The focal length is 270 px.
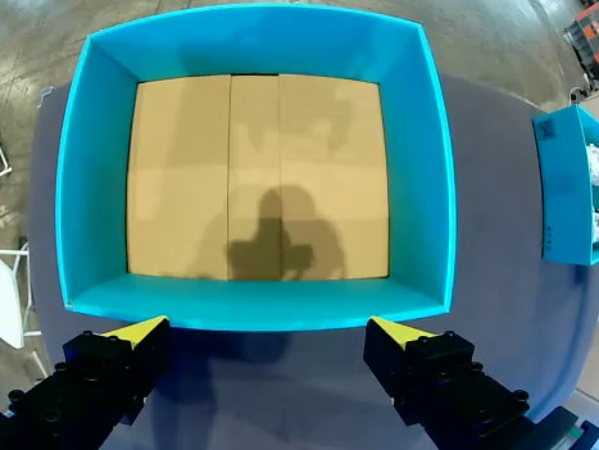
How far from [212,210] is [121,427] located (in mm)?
458

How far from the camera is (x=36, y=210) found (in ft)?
0.969

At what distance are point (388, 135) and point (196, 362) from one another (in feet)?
1.365

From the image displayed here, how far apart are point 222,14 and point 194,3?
4.608 ft

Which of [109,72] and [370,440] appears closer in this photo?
[109,72]

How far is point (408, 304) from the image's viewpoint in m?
0.236

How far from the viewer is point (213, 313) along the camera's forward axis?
216 millimetres

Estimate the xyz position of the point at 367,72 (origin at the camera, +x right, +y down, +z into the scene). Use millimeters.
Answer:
(99, -209, 326)

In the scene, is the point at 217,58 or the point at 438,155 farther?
the point at 217,58

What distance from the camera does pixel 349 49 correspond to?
0.901 feet

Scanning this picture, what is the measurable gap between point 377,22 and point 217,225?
30.6cm

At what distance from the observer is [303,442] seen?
356 millimetres

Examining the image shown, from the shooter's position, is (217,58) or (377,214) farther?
(377,214)

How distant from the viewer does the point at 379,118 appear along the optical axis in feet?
1.156

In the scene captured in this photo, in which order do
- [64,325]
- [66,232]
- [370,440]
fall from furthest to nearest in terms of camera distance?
[370,440], [64,325], [66,232]

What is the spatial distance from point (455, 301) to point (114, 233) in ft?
1.679

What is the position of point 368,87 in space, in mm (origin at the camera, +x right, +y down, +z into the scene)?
(105, -197, 350)

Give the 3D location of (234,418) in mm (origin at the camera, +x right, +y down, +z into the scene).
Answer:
(-94, 309, 342)

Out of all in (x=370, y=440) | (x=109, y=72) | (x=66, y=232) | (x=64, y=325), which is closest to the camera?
(x=66, y=232)

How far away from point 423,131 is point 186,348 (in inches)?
15.93

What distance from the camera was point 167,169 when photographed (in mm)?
319

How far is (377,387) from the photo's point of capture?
0.367m

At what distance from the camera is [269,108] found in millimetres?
333
